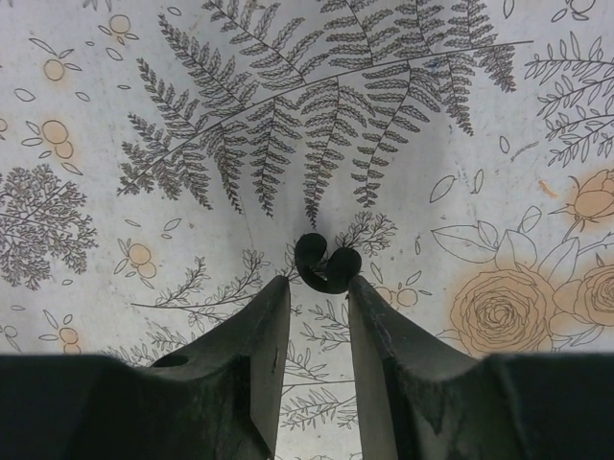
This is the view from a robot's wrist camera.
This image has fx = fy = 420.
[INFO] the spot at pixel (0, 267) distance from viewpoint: 20cm
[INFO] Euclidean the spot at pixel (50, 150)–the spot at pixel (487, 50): 17cm
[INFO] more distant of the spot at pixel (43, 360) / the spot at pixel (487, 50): the spot at pixel (487, 50)
